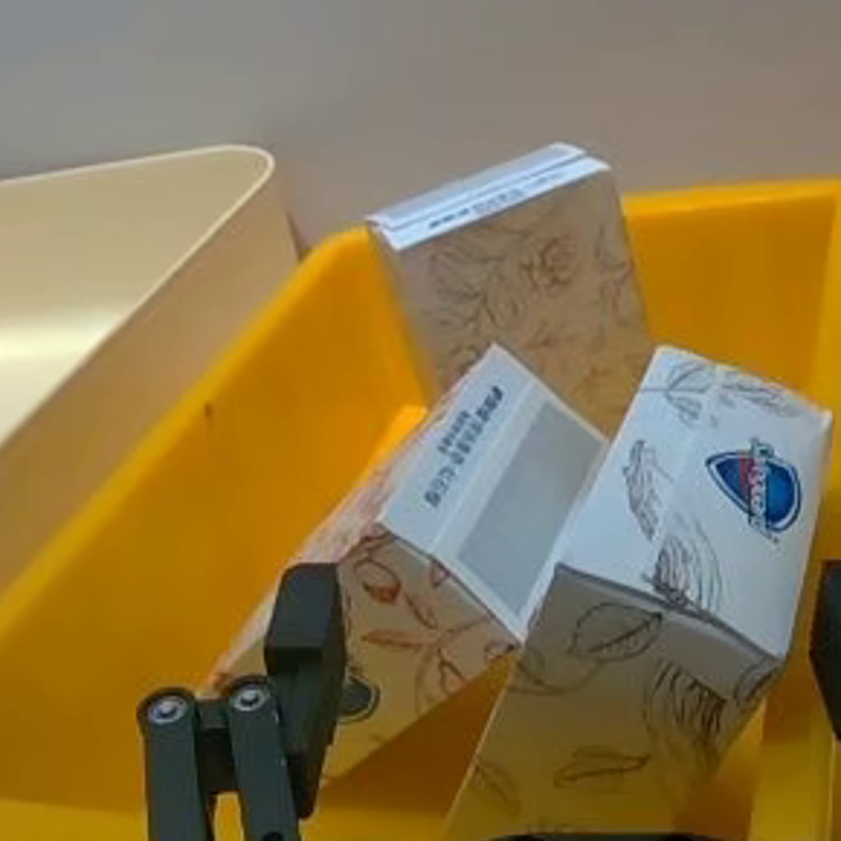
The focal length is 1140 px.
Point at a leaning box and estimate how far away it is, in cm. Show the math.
Position in the image: (668, 558)
Edge pixels: (550, 585), (776, 674)
Size in pixels = sqrt((776 - 550)**2 + (674 - 585)**2) = 243 px
Physical size ~ 3.3 cm
Distance from the camera = focal length * physical size / size in pixels = 1140 * 3.3 / 243 = 15.5 cm
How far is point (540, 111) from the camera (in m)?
0.431
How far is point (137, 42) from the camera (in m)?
0.466
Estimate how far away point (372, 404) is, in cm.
38.7
